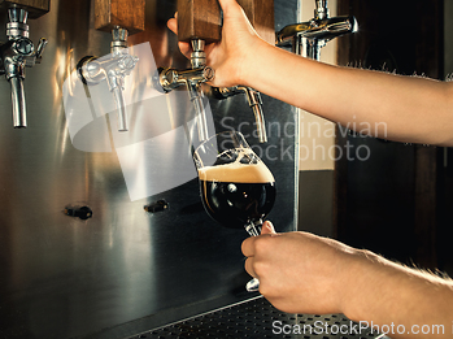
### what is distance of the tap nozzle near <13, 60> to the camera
Roughly 51.8 centimeters

